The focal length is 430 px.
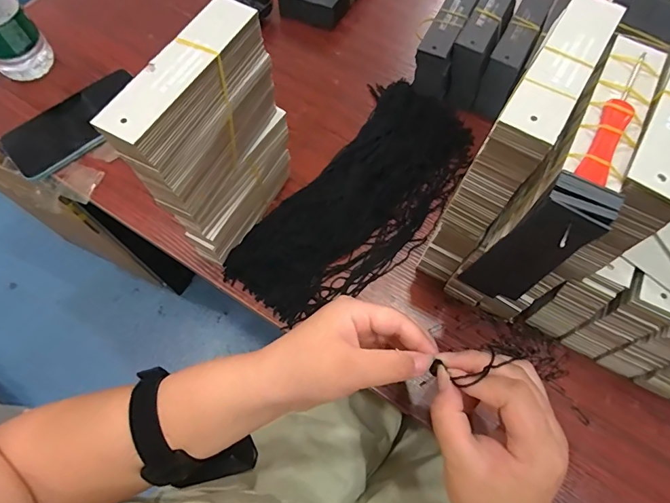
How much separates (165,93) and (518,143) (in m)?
0.208

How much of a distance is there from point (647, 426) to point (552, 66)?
1.060ft

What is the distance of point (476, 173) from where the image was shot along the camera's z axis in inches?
11.11

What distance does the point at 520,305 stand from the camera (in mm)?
370

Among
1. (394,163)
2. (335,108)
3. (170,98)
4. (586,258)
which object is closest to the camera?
(170,98)

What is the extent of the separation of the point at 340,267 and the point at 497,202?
7.09 inches

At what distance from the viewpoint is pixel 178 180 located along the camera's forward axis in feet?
0.943

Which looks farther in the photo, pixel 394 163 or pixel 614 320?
pixel 394 163

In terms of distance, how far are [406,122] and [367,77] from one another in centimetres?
12.8

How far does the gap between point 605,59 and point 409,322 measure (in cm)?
20.3

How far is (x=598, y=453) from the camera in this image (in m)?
0.363

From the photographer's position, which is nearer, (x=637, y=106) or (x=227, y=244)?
(x=637, y=106)

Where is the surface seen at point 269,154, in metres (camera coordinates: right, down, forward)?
(-0.061, -0.090, 0.395)

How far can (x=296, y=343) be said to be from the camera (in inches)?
11.21

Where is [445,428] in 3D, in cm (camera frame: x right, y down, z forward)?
(6.8, 10.9, 26.1)

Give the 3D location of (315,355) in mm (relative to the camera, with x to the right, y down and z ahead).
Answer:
(-13, 67, 273)

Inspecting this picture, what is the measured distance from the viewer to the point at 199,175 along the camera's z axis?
12.12 inches

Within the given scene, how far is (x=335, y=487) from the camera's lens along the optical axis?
0.472 meters

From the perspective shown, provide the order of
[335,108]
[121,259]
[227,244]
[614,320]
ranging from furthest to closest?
[121,259]
[335,108]
[227,244]
[614,320]

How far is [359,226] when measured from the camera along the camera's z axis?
428 millimetres

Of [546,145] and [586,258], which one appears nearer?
[546,145]

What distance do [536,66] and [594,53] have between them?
1.50 inches

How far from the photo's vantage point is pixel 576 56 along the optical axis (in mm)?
255
